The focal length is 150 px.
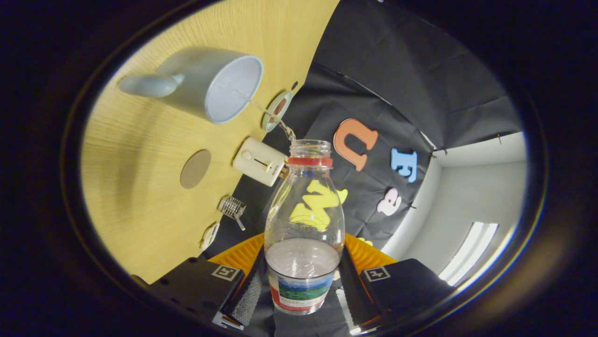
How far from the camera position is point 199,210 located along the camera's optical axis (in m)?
0.431

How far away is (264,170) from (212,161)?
17.7cm

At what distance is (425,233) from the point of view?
149.9 centimetres

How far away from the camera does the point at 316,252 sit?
8.6cm

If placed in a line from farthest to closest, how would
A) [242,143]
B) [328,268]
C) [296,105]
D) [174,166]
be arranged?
1. [296,105]
2. [242,143]
3. [174,166]
4. [328,268]

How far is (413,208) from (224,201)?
1696mm

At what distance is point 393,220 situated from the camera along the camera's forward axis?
1.136m

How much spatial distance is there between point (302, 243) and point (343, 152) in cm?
90.6

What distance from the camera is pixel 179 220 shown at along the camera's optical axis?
0.306 m

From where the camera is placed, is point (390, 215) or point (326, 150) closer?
point (326, 150)

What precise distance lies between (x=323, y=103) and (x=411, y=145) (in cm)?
87.6

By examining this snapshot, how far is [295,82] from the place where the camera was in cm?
54.1

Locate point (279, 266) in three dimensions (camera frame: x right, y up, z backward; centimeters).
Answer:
(-1.6, -7.3, -8.7)

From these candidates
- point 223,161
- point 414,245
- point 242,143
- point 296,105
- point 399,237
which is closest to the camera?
point 223,161

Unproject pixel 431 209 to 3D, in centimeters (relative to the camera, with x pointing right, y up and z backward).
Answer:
(181.2, -57.0, -152.4)

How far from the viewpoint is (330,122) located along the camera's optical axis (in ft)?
2.912

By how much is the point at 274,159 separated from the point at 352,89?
2.811ft

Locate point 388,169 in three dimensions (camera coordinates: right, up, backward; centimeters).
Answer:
(65.0, 4.3, -104.2)

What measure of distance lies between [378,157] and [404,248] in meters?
1.479

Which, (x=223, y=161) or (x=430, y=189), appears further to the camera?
(x=430, y=189)

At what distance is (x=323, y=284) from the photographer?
3.41 inches

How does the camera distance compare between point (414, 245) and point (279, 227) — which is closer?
point (279, 227)

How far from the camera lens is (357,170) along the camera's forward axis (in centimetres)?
97.5
